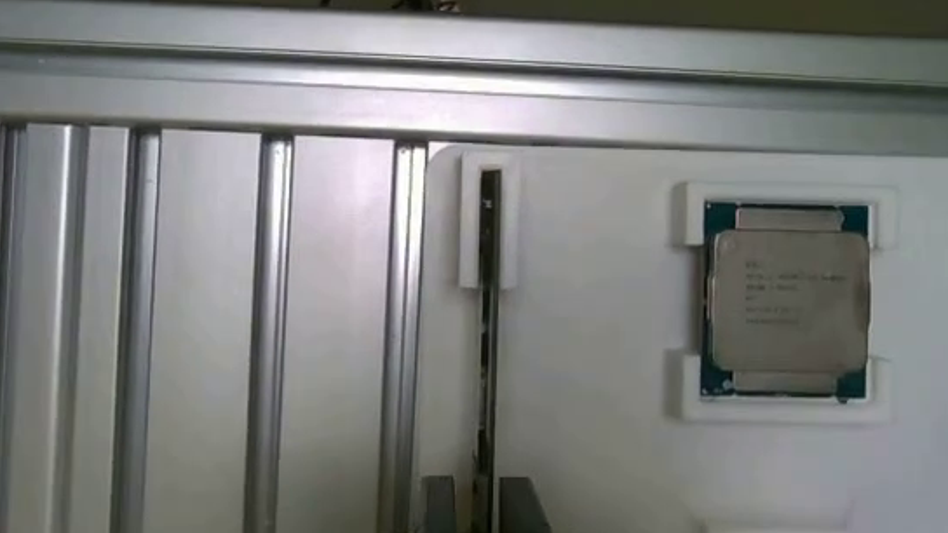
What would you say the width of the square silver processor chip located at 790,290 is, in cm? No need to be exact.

~4 centimetres

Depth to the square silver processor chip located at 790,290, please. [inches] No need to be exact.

~7 inches

